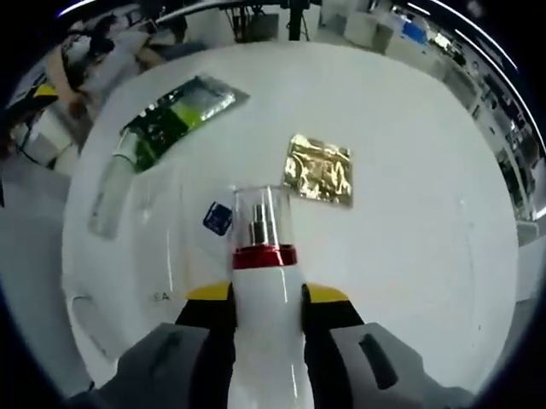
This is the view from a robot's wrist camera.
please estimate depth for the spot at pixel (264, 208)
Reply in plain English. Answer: The spot at pixel (264, 208) has a depth from the camera of 4.0 inches.
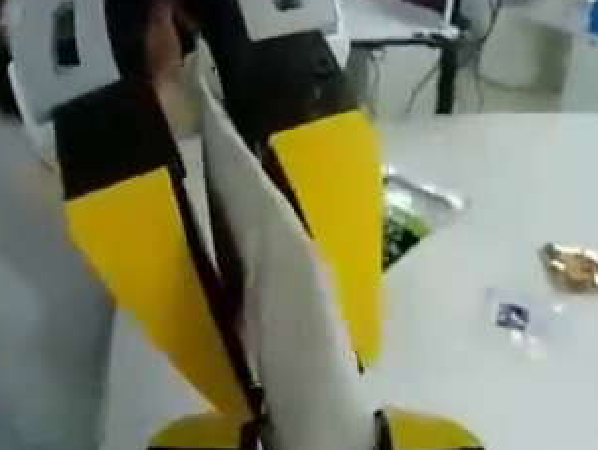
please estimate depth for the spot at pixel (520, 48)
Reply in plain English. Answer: The spot at pixel (520, 48) has a depth from the camera of 113.5 inches.
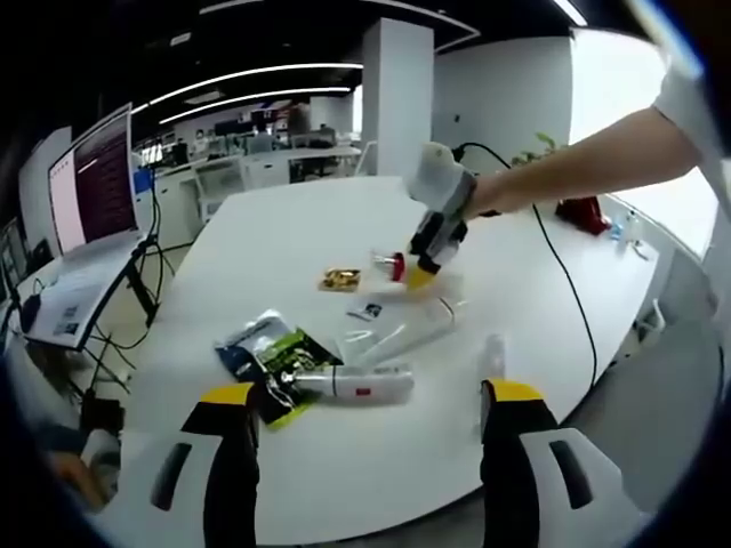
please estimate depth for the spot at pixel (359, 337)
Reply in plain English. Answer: The spot at pixel (359, 337) has a depth from the camera of 12.4 inches.
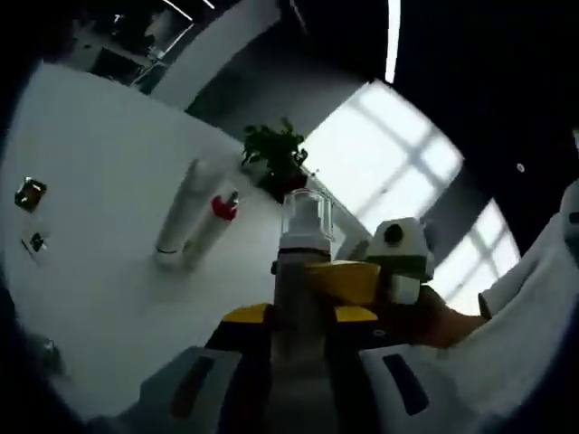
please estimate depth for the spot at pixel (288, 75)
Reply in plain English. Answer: The spot at pixel (288, 75) has a depth from the camera of 95.8 inches.
